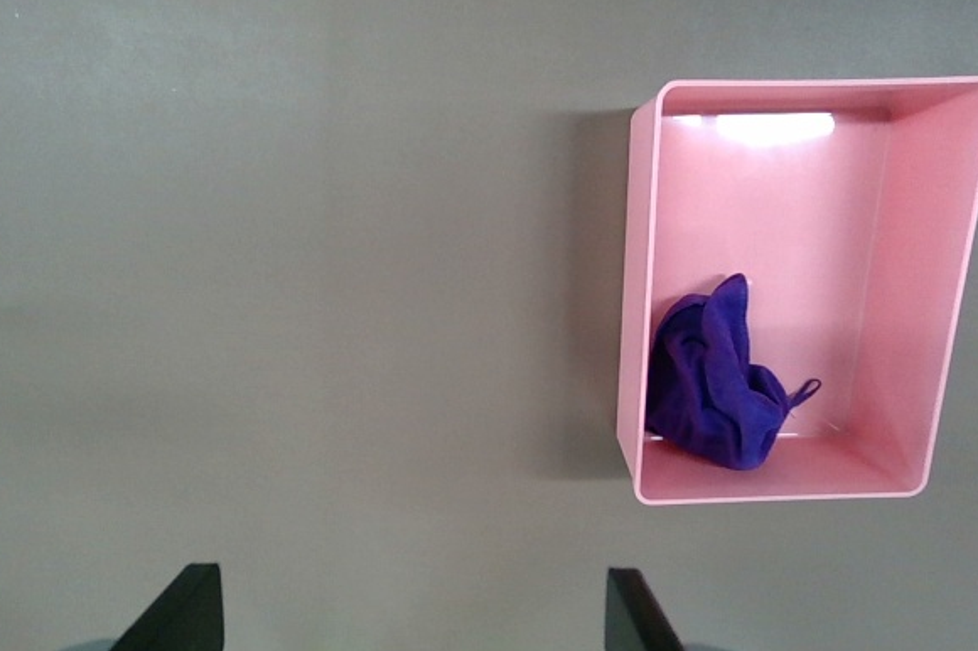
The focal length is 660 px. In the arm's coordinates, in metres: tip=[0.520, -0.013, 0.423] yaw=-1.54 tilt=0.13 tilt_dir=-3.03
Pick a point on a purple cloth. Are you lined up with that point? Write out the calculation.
Purple cloth: pixel (720, 405)
Where the gripper would land: (441, 297)
Offset right in the image ~ 0.224 m
Offset up in the image ~ -0.079 m
Image right, in the arm's axes = (cos(yaw), sin(yaw)) = (cos(-1.54), sin(-1.54)) = (0.031, -1.000)
Image up, in the arm's axes = (-sin(yaw), cos(yaw)) = (1.000, 0.031)
Move = offset right * image right + offset up * image up = 0.224 * (0.031, -1.000) + (-0.079) * (1.000, 0.031) = (-0.072, -0.226) m
Goal = tip + move = (0.520, -0.013) + (-0.072, -0.226) = (0.448, -0.239) m
Length of the move = sqrt((-0.072)**2 + (-0.226)**2) = 0.237 m
Lined up (within 0.02 m)? 0.237 >= 0.02, so no
